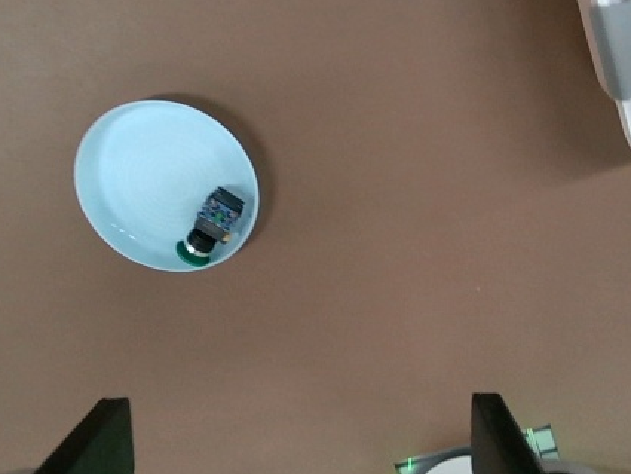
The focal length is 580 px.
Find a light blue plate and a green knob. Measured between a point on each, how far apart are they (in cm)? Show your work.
Light blue plate: pixel (135, 174), depth ≈ 58.6 cm
Green knob: pixel (211, 222), depth ≈ 57.0 cm
Offset in the image plane ≈ 9.4 cm
Depth offset = 58.6 - 57.0 = 1.6 cm
Distance = √(offset in the image plane² + depth offset²) = √(9.4² + 1.6²) = 9.5 cm
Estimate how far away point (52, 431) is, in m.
0.734
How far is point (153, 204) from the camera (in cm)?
59.7
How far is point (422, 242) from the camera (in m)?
0.602
